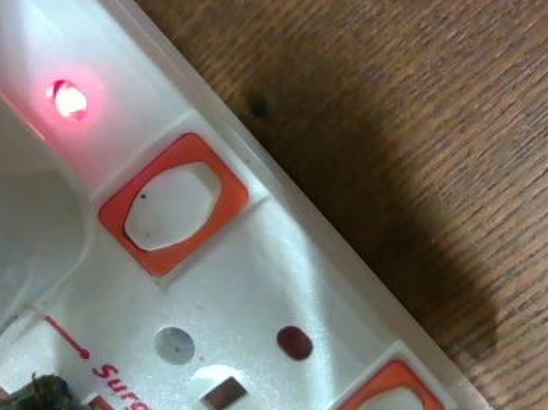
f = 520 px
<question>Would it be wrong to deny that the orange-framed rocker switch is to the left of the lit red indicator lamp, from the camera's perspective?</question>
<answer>No.</answer>
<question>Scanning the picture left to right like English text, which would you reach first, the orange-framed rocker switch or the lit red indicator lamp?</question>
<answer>The lit red indicator lamp.</answer>
